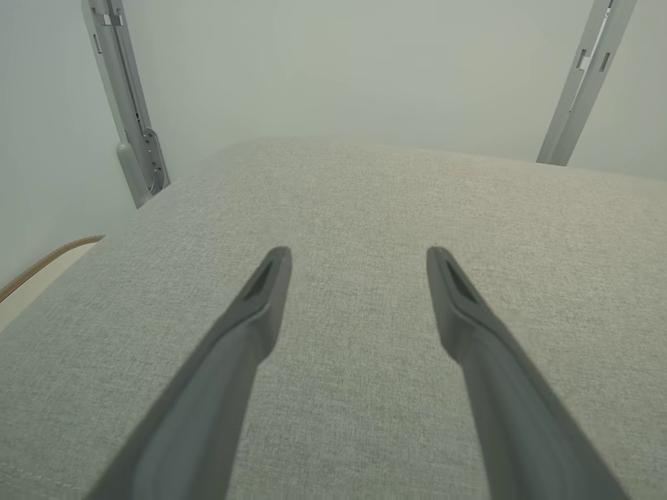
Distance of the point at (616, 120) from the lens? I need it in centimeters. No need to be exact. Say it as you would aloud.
Sixty-seven centimetres
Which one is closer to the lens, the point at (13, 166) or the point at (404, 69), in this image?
The point at (13, 166)
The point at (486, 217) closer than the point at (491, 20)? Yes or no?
Yes
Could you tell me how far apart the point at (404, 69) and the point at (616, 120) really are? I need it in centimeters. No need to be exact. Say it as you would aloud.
Forty-seven centimetres
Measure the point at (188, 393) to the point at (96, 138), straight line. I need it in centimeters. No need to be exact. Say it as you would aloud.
Eighty-two centimetres
